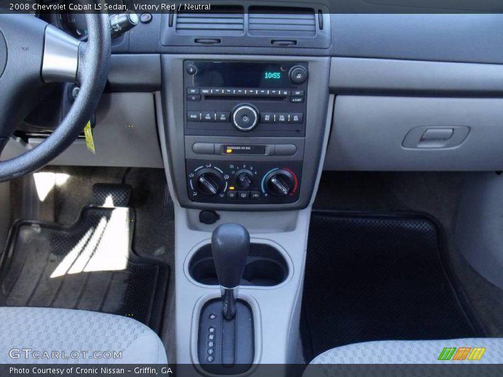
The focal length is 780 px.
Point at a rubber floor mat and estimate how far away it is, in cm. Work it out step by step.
Location: (376, 283)
Edges: (305, 271), (456, 297)
Span in pixels = √((456 − 305)² + (297 − 271)²) = 153 px
Actual span ≈ 31.7 cm
Distance = focal length × actual span / span in pixels = 780 × 31.7 / 153 = 161.6 cm
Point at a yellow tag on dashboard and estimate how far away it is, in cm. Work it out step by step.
Location: (89, 137)
Edges: (87, 122), (93, 154)
Span in pixels = √((93 − 87)² + (154 − 122)²) = 33 px
Actual span ≈ 5.2 cm
Distance = focal length × actual span / span in pixels = 780 × 5.2 / 33 = 122.9 cm
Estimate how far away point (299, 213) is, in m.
1.41
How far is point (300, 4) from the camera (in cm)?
125.0
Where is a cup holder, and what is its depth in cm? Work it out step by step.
Location: (254, 269)
Edges: (188, 267), (287, 267)
Span in pixels = 287 − 188 = 99 px
Actual span ≈ 17.9 cm
Distance = focal length × actual span / span in pixels = 780 × 17.9 / 99 = 141.0 cm
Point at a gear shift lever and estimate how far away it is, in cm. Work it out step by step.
Location: (230, 262)
Edges: (229, 320), (230, 223)
Span in pixels = √((230 − 229)² + (320 − 223)²) = 97 px
Actual span ≈ 14.4 cm
Distance = focal length × actual span / span in pixels = 780 × 14.4 / 97 = 115.8 cm
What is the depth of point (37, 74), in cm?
114.3
